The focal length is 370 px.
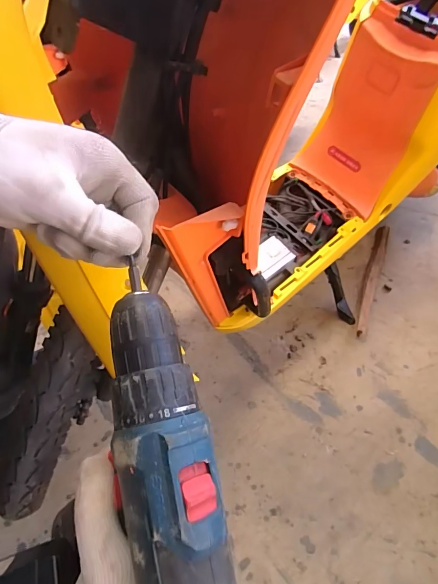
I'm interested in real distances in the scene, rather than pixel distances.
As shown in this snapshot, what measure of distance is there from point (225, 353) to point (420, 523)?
1.604ft

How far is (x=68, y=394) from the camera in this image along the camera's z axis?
43.5 centimetres

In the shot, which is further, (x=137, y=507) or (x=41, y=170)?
(x=41, y=170)

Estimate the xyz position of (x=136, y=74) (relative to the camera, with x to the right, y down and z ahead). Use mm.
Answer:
(-74, -196, 334)

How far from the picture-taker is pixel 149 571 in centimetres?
16.4

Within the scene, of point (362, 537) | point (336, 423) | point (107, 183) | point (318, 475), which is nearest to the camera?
point (107, 183)

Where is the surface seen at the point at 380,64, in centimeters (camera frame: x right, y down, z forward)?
(28.7, -40.5, 66.0)

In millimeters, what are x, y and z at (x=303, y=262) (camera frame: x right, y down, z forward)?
(170, -58, 734)

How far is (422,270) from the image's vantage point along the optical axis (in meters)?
1.09

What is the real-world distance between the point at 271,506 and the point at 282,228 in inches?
21.60

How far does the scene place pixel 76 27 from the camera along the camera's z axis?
0.885ft

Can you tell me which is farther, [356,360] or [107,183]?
[356,360]

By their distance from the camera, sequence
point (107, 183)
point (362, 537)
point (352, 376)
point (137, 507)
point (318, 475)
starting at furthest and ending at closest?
1. point (352, 376)
2. point (318, 475)
3. point (362, 537)
4. point (107, 183)
5. point (137, 507)

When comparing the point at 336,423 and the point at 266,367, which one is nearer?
the point at 336,423

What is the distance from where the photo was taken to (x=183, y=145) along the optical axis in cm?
40.4

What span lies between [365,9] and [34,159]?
749mm

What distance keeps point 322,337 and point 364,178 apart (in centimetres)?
38.2

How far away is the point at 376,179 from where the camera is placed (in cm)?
79.0

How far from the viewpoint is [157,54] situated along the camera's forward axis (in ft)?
1.04

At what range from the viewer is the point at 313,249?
780 millimetres

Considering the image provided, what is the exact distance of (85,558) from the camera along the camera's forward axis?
0.19 metres

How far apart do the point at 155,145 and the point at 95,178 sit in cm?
20.0

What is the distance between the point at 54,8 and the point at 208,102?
0.15m
